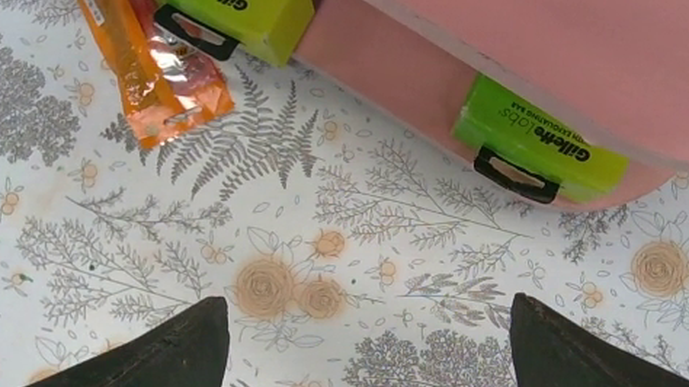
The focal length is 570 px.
Robot, how far forward along the tool axis is the pink board at (662, 12) from your fingertips? Report lengths in cm.
12.1 cm.
Robot, how far forward along the tool axis is the orange snack packet at (175, 90) from your fingertips? Report lengths in cm.
25.6 cm.
What lateral offset do the fingertips have to make up to be aligned with the orange snack packet at (175, 90)? Report lengths in cm.
14.1 cm left.
